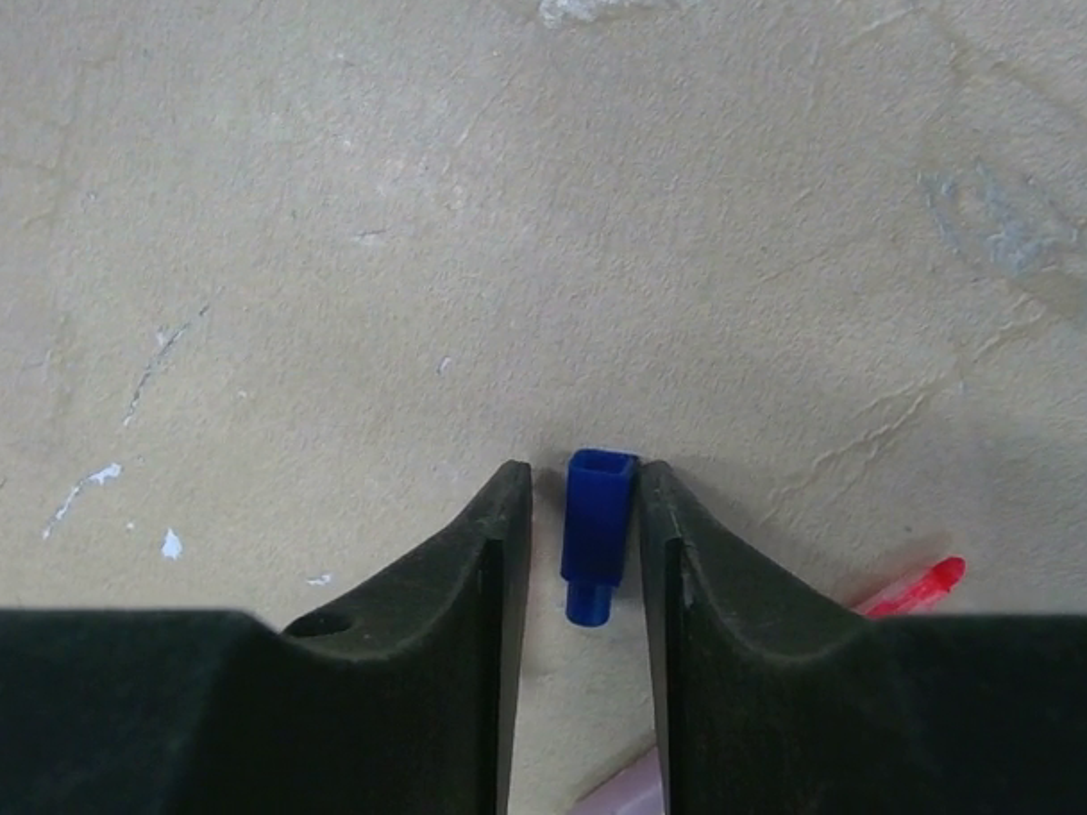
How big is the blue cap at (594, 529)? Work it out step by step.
Real size ≈ 3.5 cm
Endpoints: (582, 624), (605, 450)
Size in the image = √((605 - 582)² + (624 - 450)²) = 176 px
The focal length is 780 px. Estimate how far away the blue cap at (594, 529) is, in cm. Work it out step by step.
Depth = focal length × real size / size in the image = 780 × 3.5 / 176 = 15.5 cm
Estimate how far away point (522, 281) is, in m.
0.15
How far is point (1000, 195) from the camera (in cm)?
13.0
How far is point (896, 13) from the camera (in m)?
0.13
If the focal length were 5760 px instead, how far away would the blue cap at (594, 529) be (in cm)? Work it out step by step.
Depth = focal length × real size / size in the image = 5760 × 3.5 / 176 = 114.5 cm
